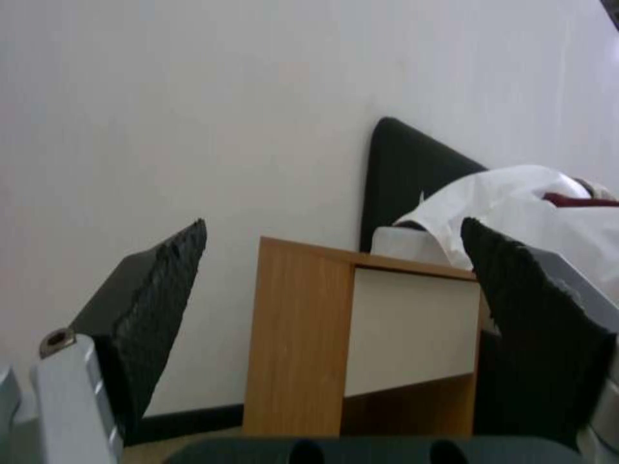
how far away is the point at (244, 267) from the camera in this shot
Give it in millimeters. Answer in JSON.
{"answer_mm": 949}
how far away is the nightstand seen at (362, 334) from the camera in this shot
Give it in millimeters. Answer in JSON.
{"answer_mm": 506}
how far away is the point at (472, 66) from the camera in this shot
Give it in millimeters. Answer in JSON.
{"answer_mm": 1492}
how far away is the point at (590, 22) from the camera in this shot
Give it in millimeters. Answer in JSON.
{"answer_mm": 2215}
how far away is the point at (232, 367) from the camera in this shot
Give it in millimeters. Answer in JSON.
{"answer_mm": 941}
